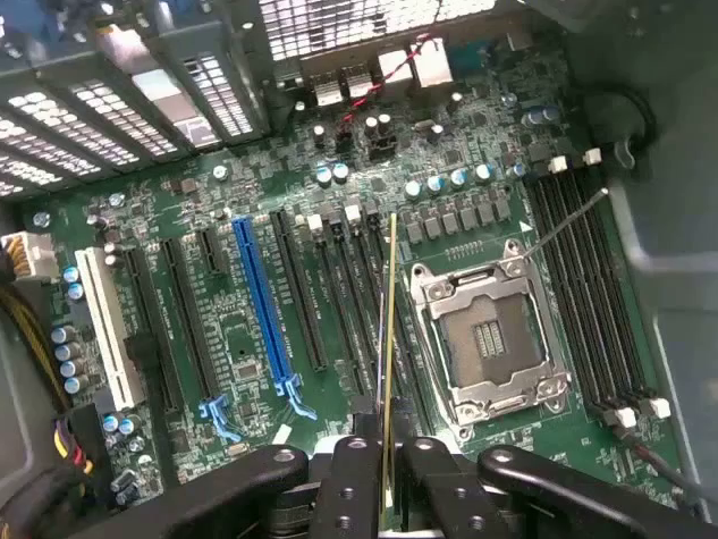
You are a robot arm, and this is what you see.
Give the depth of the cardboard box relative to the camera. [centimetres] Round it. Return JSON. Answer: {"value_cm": null}
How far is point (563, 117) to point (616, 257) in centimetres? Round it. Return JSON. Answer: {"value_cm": 8}
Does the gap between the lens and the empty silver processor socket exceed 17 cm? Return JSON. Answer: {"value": true}
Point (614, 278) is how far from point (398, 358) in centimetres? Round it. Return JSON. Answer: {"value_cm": 12}
